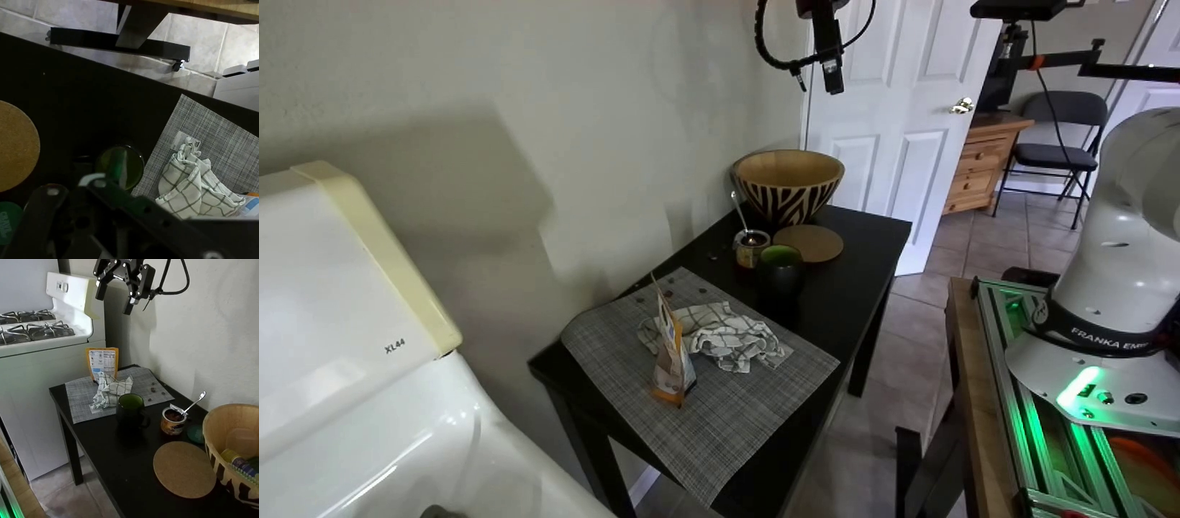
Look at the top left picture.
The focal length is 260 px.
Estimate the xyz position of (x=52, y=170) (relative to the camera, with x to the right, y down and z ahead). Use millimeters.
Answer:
(-157, 84, 547)

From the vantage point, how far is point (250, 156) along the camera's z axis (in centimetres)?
61.6

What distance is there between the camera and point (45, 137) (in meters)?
0.540

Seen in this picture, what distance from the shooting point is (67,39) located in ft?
3.660

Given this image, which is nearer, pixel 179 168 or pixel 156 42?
pixel 179 168

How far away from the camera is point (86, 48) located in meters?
1.142

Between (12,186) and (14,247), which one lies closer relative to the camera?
(14,247)

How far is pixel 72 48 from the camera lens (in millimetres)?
1207

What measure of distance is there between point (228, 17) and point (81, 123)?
1.464 ft

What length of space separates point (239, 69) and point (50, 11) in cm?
88.7

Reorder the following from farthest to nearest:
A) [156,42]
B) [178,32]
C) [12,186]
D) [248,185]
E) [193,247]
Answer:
[178,32] > [156,42] > [248,185] > [12,186] > [193,247]

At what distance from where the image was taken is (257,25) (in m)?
1.372

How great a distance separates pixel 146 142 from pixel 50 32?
764 millimetres

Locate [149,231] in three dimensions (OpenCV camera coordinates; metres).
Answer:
(0.006, 0.031, 0.081)

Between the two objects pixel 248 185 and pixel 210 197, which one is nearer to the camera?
pixel 210 197

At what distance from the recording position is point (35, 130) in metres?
0.528

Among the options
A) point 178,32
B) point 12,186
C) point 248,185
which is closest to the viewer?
point 12,186

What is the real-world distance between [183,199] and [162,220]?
1.599 ft

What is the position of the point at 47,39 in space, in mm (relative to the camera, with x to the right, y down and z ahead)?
(-344, -381, 1142)

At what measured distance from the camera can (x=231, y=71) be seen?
123.8 centimetres

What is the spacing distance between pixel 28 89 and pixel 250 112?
0.490 meters

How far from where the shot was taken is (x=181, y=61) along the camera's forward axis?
1222mm

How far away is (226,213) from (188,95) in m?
0.270
